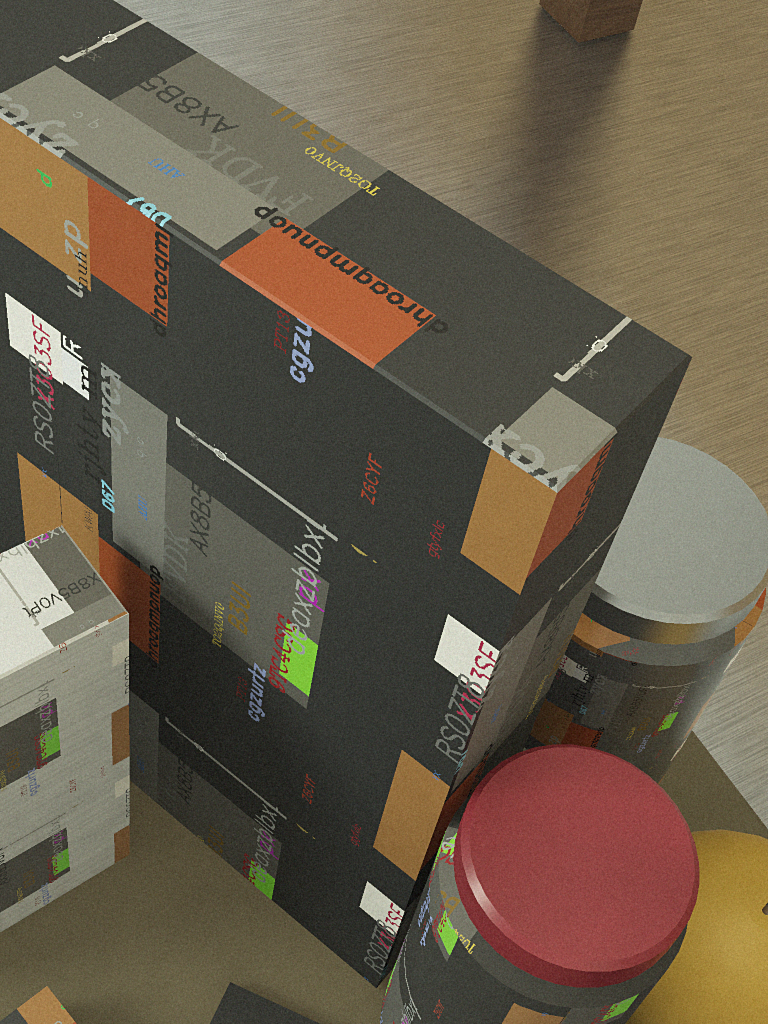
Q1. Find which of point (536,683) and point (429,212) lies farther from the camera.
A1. Point (536,683).

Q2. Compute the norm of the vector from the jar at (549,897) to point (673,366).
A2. 0.144 m.

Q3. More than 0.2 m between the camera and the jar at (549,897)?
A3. Yes.

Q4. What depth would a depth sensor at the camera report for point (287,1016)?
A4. 0.479 m.

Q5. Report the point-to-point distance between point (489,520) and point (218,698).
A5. 0.165 m.

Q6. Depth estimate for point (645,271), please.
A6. 1.725 m.

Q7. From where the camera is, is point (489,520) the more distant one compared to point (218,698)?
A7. No.

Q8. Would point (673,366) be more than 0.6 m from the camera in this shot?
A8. No.

